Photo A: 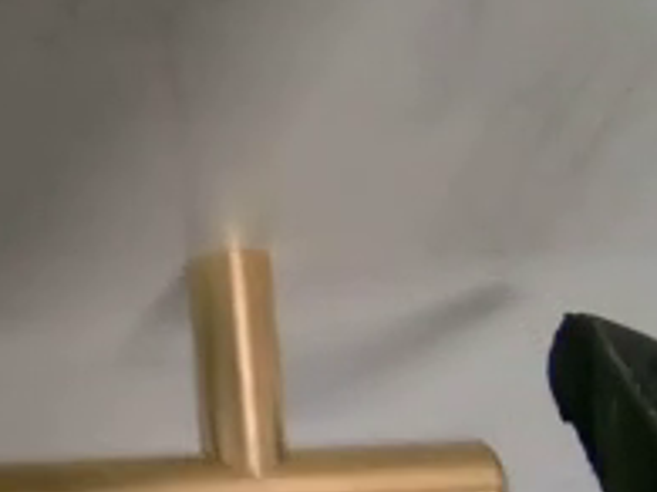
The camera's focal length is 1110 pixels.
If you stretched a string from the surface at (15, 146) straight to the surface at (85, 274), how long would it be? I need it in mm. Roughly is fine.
36 mm
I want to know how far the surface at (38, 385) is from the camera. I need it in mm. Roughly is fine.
182 mm
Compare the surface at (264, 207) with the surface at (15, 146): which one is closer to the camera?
the surface at (15, 146)
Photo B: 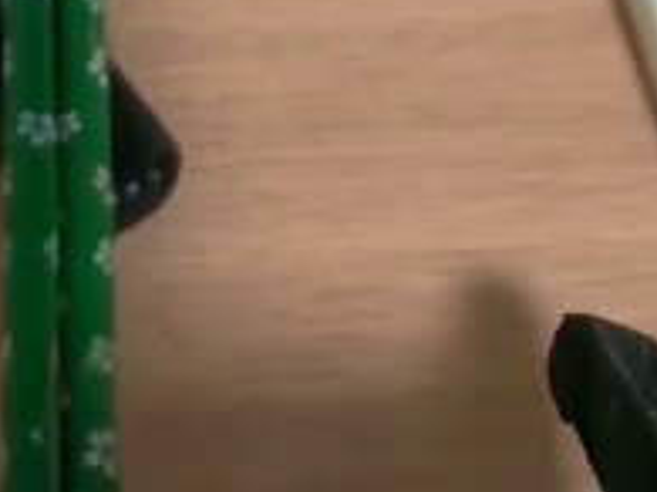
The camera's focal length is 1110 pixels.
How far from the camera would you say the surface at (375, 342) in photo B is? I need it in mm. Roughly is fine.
151 mm
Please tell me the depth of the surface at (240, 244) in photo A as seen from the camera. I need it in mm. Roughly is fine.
150 mm
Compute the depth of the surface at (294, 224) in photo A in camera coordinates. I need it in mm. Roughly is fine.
147 mm
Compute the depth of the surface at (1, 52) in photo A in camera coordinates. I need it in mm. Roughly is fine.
103 mm
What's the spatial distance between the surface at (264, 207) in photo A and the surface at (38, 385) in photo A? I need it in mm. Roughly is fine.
64 mm
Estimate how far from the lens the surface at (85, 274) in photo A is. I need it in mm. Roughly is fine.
151 mm
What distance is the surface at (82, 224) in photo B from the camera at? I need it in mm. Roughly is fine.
142 mm
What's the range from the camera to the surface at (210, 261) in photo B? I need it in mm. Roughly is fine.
152 mm
